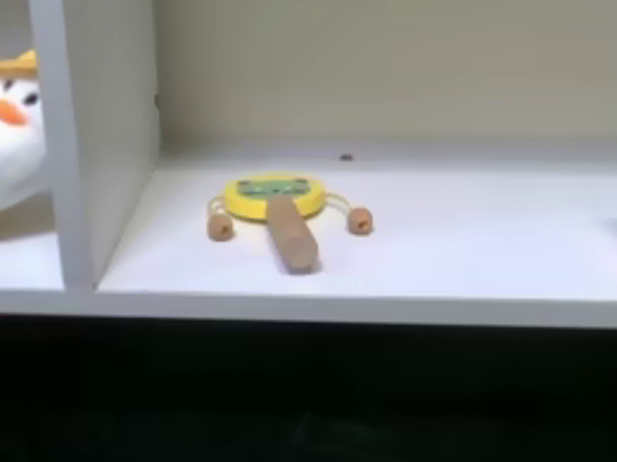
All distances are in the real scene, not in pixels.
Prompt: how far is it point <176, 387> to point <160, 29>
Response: That's roughly 213 mm.

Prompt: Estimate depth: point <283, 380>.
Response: The depth is 409 mm.

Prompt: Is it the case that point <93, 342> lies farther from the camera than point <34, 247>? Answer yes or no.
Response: yes

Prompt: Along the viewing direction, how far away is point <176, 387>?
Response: Its depth is about 402 mm.

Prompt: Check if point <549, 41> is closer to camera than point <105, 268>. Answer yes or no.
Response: no

